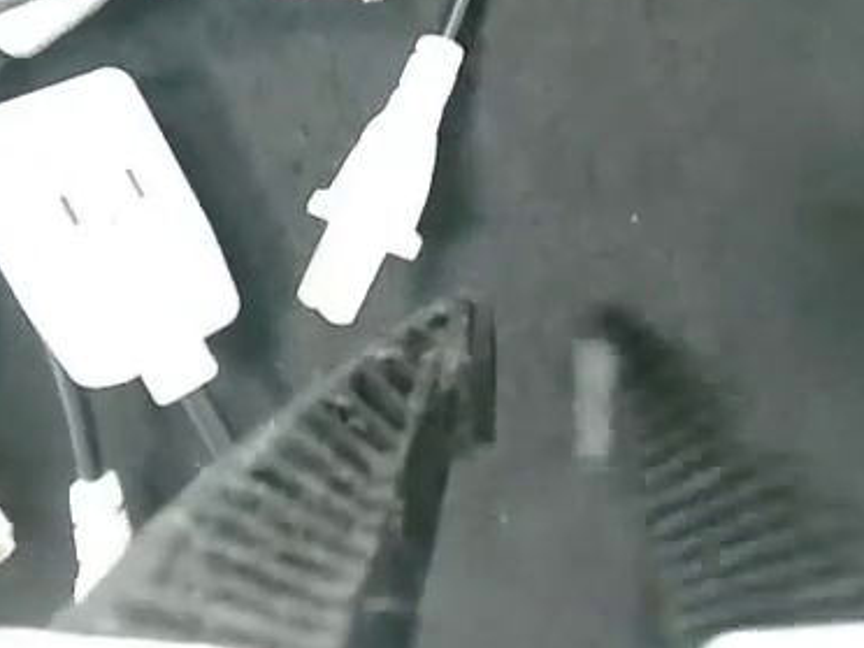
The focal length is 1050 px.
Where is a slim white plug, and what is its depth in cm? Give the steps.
Location: (372, 205)
Endpoints: (309, 305), (445, 108)
Size in pixels = √((445 − 309)² + (305 − 108)²) = 239 px
Actual size ≈ 4.2 cm
Distance from the camera = focal length × actual size / size in pixels = 1050 × 4.2 / 239 = 18.5 cm
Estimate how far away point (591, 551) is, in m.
0.200
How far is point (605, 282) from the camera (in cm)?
19.5
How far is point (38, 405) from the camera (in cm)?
20.1
